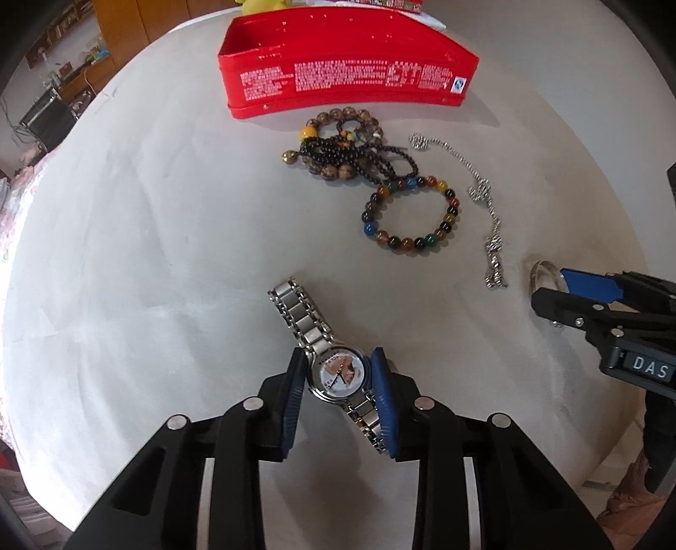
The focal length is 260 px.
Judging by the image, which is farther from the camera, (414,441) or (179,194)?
(179,194)

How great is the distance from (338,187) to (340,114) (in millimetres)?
78

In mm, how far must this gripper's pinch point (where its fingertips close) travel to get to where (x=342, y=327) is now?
15

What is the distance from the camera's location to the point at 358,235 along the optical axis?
0.150 metres

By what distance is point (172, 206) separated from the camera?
0.151 m

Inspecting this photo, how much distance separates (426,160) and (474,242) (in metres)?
0.076

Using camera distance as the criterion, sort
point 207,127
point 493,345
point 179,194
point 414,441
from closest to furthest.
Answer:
point 414,441 → point 493,345 → point 179,194 → point 207,127

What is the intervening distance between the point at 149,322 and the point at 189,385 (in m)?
0.047

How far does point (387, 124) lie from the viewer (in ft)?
0.621

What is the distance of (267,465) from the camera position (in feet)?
0.346

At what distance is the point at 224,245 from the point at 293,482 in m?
0.138

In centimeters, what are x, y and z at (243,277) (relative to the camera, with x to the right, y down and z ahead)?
(-5.3, -0.6, 13.7)

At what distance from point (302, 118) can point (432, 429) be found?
230mm

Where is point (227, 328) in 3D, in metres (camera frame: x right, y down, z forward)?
(-0.059, 0.022, 0.128)

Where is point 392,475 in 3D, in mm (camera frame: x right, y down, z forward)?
(28, 97, 107)

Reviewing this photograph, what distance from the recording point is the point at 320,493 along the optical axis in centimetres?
10.2

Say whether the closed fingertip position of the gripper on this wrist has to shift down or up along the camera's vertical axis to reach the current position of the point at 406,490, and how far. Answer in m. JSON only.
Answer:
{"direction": "down", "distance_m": 0.073}

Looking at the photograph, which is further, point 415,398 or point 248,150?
point 248,150

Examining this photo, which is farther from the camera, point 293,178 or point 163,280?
point 293,178

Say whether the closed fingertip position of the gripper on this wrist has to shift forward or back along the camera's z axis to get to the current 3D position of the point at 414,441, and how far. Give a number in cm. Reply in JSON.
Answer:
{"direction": "back", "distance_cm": 6.6}

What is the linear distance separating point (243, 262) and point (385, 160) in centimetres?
11.7

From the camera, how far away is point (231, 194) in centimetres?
15.6

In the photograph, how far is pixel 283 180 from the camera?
16.1cm

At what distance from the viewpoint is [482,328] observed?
136 mm

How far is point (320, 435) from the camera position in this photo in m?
0.113

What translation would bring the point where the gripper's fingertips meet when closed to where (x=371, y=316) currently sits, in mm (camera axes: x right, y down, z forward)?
(18, -20, 5)

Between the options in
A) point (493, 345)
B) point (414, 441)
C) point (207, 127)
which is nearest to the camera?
point (414, 441)
